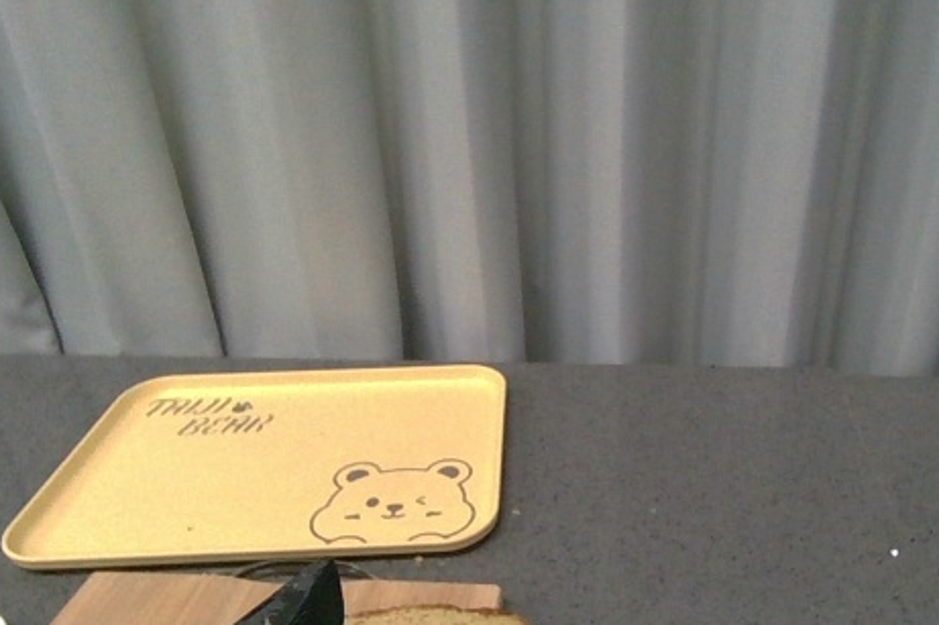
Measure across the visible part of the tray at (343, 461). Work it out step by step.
Actual span ≈ 30.9 cm
Edge pixels: (51, 475), (500, 457)
Apparent span = √((500 − 51)² + (475 − 457)²) = 449 px
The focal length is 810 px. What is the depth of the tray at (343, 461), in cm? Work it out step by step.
Depth = focal length × actual span / apparent span = 810 × 30.9 / 449 = 55.7 cm
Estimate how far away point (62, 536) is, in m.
0.510
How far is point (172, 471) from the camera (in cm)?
57.4
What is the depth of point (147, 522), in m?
0.524
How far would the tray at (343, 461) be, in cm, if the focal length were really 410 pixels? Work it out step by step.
Depth = focal length × actual span / apparent span = 410 × 30.9 / 449 = 28.2 cm
